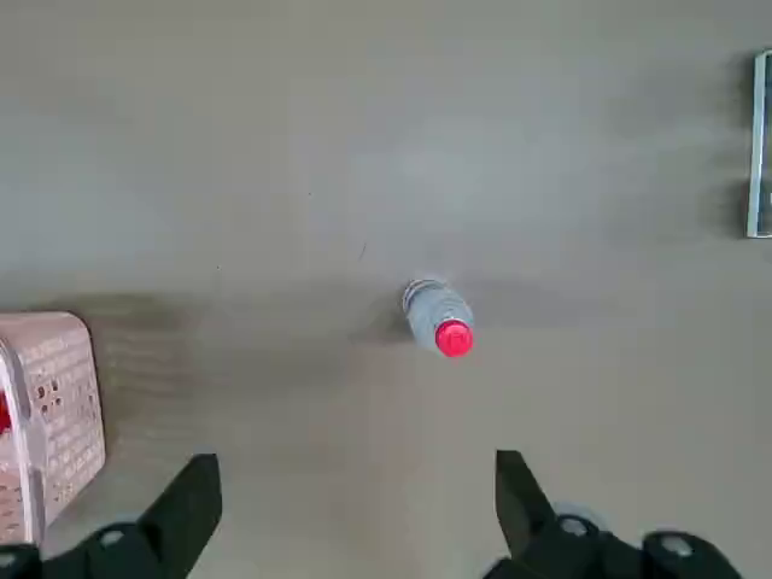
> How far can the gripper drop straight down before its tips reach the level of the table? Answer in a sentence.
The tool tip's height over the table is 18.2 inches.
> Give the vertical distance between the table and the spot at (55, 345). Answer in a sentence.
Measured up from the table, the spot at (55, 345) is at 3.5 inches.
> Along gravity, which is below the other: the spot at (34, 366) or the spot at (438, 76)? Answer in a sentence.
The one that's lower is the spot at (438, 76).
